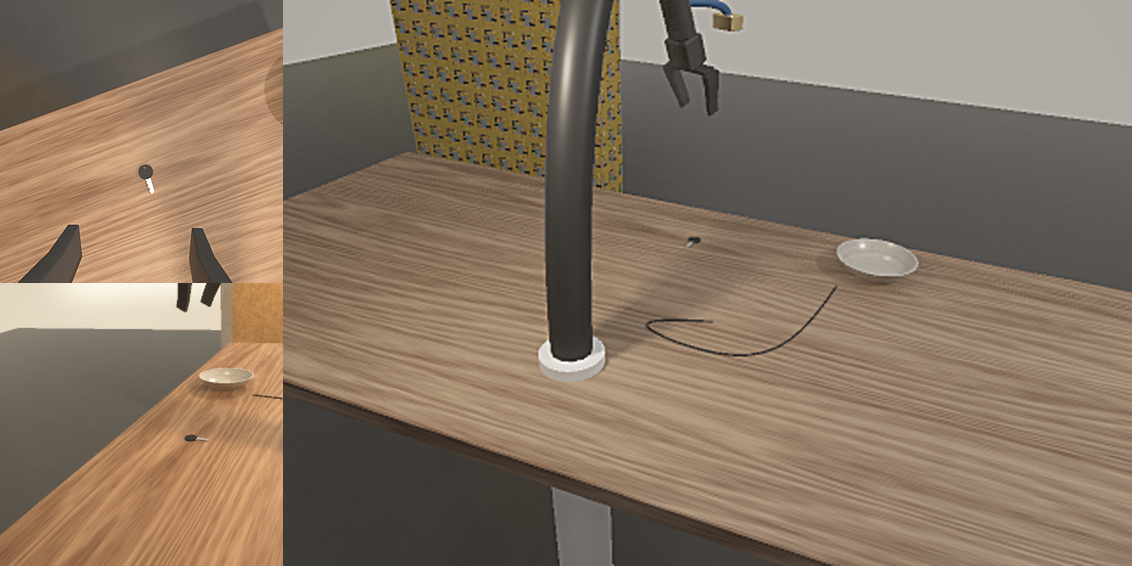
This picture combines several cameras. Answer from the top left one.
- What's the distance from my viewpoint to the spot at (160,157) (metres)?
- Depth: 0.382m.
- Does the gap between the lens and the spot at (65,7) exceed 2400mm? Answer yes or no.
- no
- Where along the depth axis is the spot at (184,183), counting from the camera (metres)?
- Around 0.378m.
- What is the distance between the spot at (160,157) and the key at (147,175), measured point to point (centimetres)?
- Best guess: 3.9cm.
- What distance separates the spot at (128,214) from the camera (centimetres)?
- Depth: 38.3cm.
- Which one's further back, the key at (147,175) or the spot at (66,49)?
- The spot at (66,49), it's more distant.
